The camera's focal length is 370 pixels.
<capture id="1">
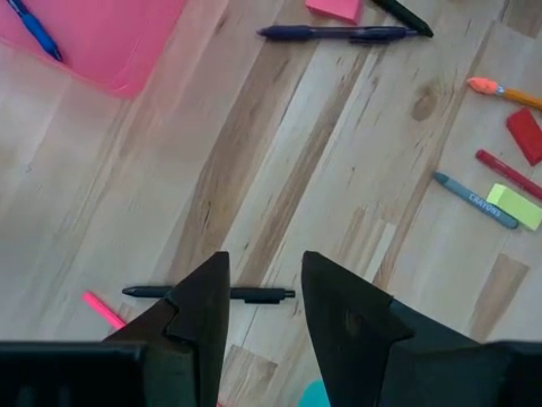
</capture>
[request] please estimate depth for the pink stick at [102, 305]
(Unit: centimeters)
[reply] 29.8cm
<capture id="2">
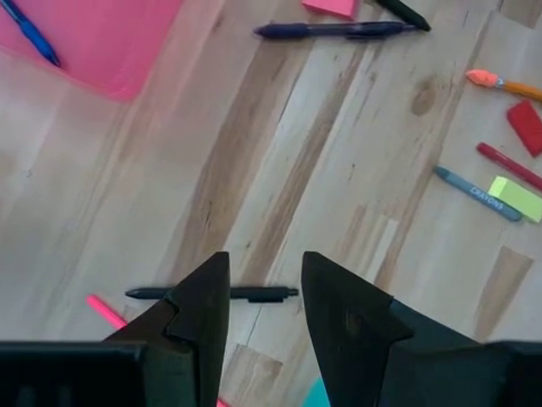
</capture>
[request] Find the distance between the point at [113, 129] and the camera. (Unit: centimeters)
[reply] 30.6cm
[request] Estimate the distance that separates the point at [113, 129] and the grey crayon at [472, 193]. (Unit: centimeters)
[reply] 32.1cm
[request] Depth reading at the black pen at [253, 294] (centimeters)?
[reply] 31.3cm
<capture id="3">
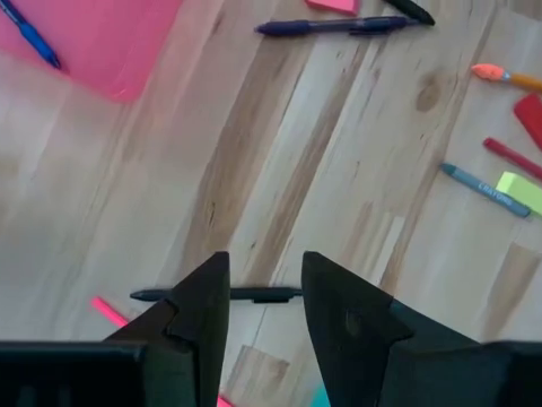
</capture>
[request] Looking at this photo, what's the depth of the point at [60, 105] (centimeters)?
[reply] 30.1cm
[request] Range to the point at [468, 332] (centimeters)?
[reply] 33.4cm
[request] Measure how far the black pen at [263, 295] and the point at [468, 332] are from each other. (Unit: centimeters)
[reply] 18.4cm
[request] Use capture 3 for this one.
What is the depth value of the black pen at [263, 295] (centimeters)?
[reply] 31.2cm
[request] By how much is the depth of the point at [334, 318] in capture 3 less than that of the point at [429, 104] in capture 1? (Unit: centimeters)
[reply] 26.1cm
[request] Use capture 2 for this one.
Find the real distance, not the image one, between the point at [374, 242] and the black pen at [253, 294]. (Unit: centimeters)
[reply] 11.6cm
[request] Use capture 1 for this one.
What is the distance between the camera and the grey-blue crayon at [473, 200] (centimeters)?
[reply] 34.1cm
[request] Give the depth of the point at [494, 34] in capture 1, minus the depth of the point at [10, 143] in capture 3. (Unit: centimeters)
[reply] 5.8cm
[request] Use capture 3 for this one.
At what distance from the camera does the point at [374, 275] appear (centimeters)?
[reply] 32.7cm
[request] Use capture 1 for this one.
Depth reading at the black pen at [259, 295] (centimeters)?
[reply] 31.3cm
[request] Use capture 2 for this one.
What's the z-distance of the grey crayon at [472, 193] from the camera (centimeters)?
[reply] 34.0cm
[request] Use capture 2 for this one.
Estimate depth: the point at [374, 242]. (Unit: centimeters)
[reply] 33.1cm
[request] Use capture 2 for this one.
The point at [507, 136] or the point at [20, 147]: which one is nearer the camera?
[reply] the point at [20, 147]
